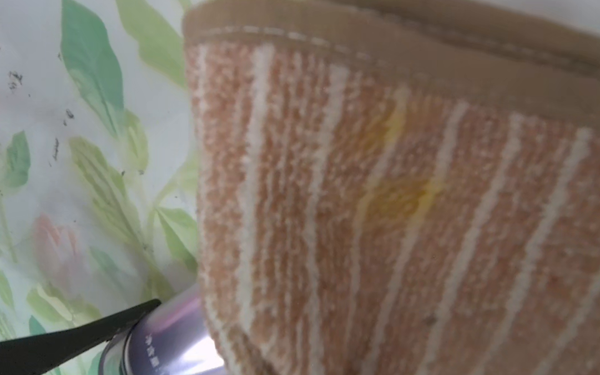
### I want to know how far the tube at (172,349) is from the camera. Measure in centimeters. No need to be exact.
The camera is 15 cm from the tube at (172,349).

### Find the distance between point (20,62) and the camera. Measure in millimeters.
Maybe 179 mm.

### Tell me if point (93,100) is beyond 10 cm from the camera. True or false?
True

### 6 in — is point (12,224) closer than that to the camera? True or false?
False

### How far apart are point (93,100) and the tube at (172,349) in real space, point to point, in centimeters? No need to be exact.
Somewhere around 10 cm.

